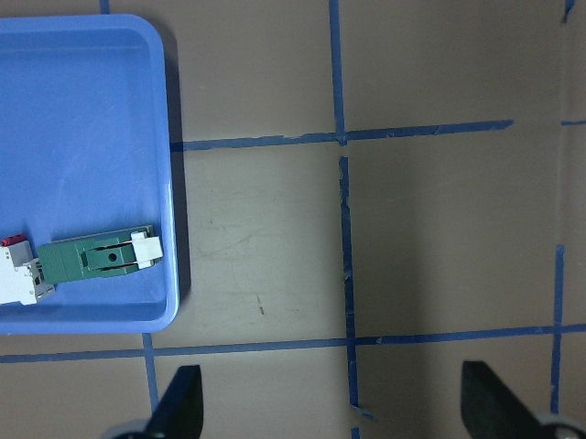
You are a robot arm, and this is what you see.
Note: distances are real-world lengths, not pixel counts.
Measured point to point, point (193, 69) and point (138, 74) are 5.9cm apart.
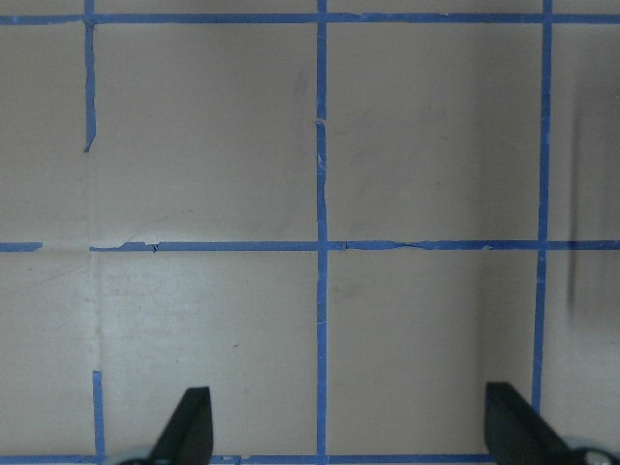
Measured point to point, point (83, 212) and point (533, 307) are 49.5cm apart.
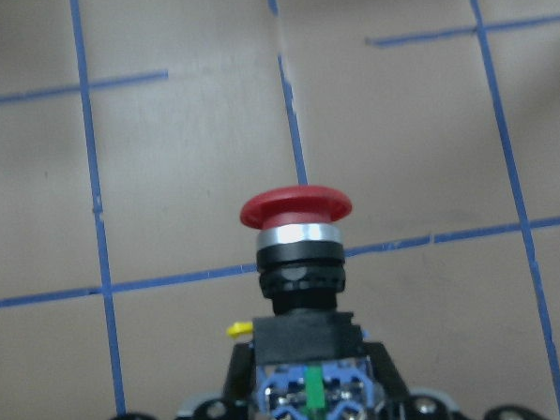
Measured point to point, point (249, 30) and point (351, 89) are 14.2cm apart.
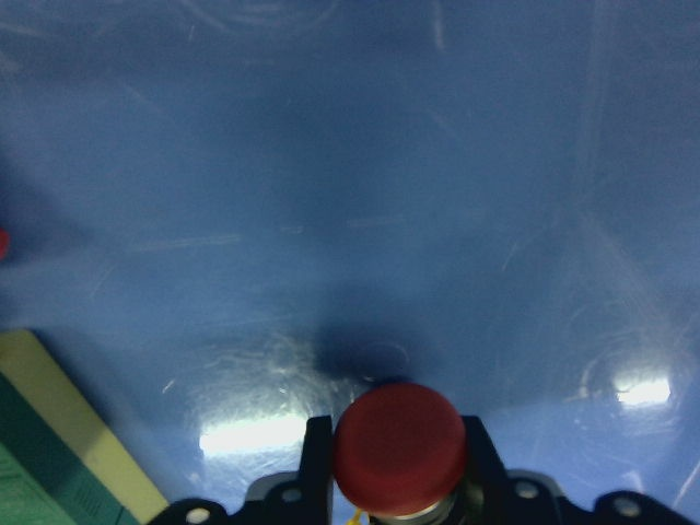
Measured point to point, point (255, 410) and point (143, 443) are 4.3cm apart.
